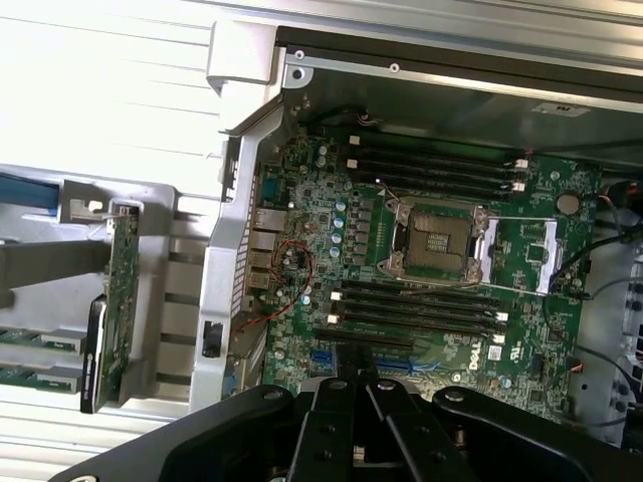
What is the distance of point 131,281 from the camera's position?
0.344 meters

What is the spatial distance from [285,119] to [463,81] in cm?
10.5

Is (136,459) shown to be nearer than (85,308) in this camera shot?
Yes

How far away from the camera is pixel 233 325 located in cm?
22.1

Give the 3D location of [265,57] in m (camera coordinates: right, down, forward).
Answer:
(-0.029, -0.098, 0.206)

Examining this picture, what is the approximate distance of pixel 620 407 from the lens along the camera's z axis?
36.0cm

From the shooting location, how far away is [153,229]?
0.375 m

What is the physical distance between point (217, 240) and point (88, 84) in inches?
10.77

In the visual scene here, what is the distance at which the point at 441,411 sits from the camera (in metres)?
0.101

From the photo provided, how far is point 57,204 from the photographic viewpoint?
33.3 cm

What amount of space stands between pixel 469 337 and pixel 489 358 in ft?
0.093

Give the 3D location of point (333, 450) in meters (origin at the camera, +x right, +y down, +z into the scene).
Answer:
(0.002, 0.040, 0.077)

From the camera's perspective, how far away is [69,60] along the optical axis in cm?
37.0

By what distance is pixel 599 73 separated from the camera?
0.205 metres

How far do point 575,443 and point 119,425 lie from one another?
1.356 feet

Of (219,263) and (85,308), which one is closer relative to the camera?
(219,263)

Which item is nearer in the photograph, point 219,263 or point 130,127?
point 219,263

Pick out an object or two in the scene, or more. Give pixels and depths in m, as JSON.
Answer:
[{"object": "motherboard", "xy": [433, 250], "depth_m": 0.361}, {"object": "thin green circuit card", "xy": [121, 265], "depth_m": 0.315}]
